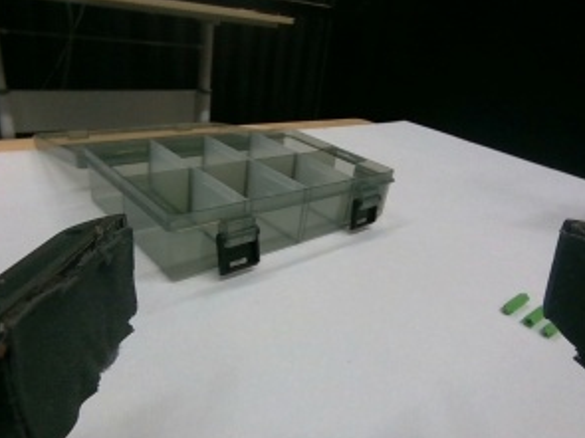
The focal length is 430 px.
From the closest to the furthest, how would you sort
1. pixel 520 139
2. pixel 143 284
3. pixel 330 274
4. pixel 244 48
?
pixel 143 284, pixel 330 274, pixel 520 139, pixel 244 48

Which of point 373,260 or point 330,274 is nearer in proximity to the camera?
point 330,274

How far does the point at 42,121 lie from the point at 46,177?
141.0 cm

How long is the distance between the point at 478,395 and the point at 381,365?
0.149ft

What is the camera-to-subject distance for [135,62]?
6.508ft

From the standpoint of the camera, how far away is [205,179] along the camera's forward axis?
28.0cm

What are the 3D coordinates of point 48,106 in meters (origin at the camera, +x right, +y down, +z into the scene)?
(-0.864, -0.401, 1.532)

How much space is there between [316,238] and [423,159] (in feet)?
0.941

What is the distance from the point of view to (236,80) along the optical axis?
2464mm

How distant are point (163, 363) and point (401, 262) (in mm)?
173

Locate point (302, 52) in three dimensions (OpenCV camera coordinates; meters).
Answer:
(0.063, -1.029, 2.652)

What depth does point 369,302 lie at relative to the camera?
9.82 inches

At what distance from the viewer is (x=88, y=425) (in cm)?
15.7

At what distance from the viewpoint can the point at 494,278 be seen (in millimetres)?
295

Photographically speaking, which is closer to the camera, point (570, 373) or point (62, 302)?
point (62, 302)

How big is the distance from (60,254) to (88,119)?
5.856 feet

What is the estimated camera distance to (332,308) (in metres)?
0.239

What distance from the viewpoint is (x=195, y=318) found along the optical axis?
21.6cm

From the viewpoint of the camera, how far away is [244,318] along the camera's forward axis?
0.221 m

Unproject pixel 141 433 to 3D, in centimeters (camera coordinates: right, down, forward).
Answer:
(-5.5, 7.8, 15.7)

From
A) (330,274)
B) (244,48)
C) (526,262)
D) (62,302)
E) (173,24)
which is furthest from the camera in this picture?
(244,48)

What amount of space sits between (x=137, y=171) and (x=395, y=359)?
0.237 meters
